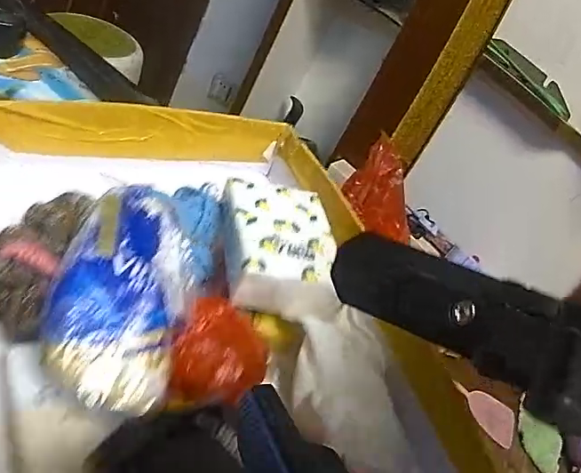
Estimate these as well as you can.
> nearer the camera? the blue-wrapped tissue pack near 116,312 or the yellow-rimmed box near 112,127
the blue-wrapped tissue pack
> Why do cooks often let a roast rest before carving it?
Resting helps the meat hold on to its juices, so less runs out when it's cut.
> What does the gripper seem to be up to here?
It seems to be reaching into a box of assorted items, perhaps to pick something up or put something down.
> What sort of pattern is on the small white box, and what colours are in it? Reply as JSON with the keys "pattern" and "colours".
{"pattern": "small repeated motifs scattered over a white background", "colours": ["yellow", "dark green"]}
> depth from camera for pixel 143,243
(in cm)
19.1 cm
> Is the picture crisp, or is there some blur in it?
It's rather soft, with noticeable blur on the items in the box.
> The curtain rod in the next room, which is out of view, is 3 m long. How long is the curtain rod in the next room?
The curtain rod is 3 m long.
